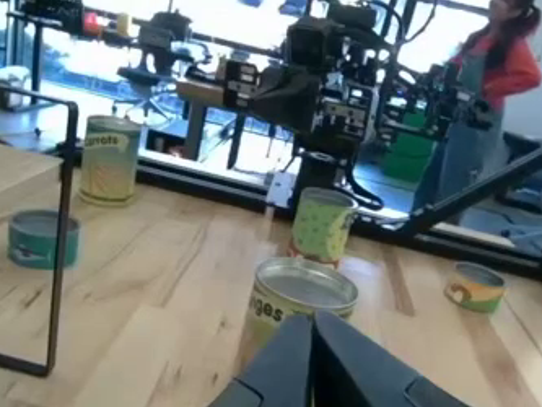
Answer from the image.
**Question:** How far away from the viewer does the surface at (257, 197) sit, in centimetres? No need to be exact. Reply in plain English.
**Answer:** The photo places the surface at (257, 197) at a depth of 77 cm.

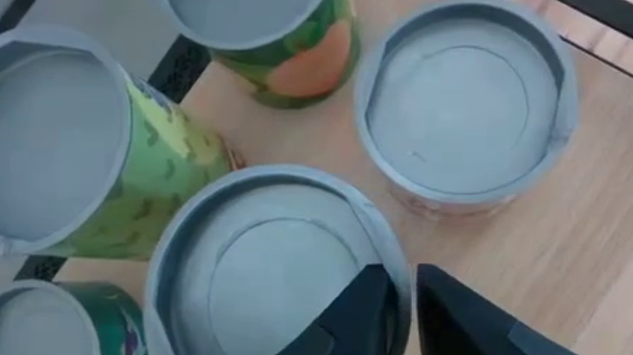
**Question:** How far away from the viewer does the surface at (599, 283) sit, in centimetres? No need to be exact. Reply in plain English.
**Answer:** The photo places the surface at (599, 283) at a depth of 16 cm.

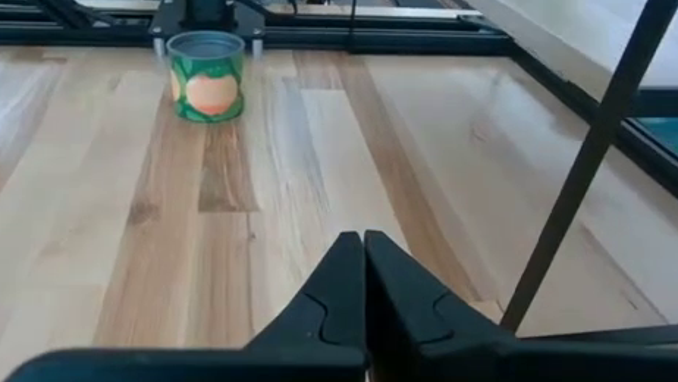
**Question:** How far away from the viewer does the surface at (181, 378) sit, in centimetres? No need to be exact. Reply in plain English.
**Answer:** The photo places the surface at (181, 378) at a depth of 3 cm.

